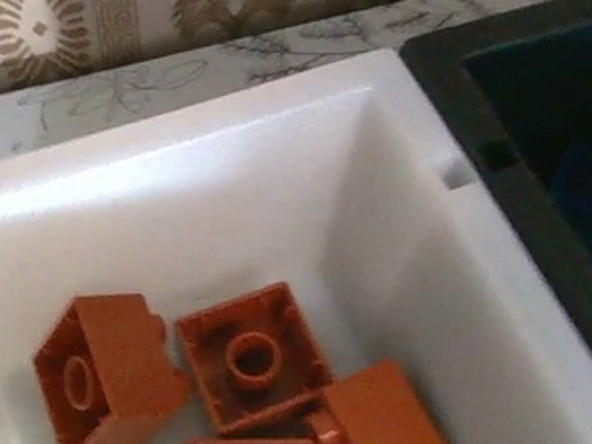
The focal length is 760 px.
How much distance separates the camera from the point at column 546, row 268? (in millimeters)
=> 148
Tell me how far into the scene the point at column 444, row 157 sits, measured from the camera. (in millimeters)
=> 159
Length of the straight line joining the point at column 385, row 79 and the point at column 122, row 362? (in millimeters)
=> 86
